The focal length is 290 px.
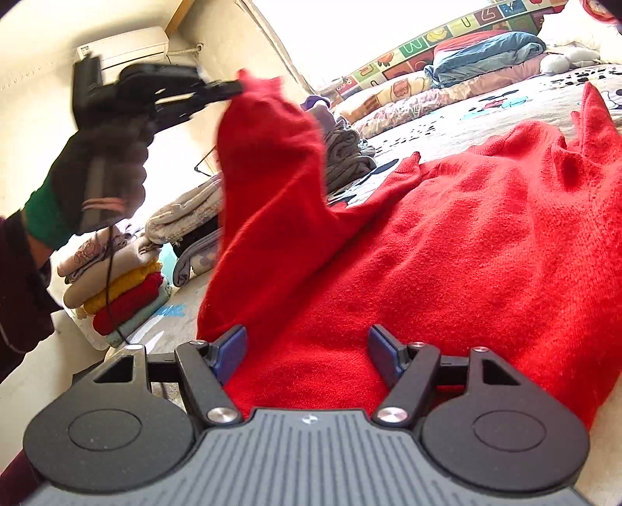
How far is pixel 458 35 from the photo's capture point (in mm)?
1028

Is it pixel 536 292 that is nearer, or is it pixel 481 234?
pixel 536 292

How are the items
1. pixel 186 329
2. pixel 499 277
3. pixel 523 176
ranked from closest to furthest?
1. pixel 499 277
2. pixel 523 176
3. pixel 186 329

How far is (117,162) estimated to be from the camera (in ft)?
0.715

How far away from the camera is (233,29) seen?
170.8cm

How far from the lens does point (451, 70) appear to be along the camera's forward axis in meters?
0.903

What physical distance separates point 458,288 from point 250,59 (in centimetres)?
239.4

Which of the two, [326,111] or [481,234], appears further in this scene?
[326,111]

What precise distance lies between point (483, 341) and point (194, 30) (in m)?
2.979

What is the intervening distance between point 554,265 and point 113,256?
2.088 ft

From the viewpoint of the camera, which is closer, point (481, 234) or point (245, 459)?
point (245, 459)

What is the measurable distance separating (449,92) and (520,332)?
1232 millimetres

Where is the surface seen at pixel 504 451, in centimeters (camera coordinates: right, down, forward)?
(3.9, 3.8, 3.8)

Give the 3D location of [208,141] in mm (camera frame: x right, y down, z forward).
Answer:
(-784, -956, 2053)

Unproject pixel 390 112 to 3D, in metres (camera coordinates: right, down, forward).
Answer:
(0.381, -0.689, 1.171)

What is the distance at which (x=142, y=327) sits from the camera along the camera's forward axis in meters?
0.495

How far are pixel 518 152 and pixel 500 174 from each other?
62 mm

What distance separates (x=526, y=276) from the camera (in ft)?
0.352

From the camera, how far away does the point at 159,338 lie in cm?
36.7

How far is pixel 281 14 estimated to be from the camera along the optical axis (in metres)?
1.427

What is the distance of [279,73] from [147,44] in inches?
45.80

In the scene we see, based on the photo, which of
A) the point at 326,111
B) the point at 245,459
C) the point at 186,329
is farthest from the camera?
the point at 326,111

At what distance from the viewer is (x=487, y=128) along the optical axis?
359mm
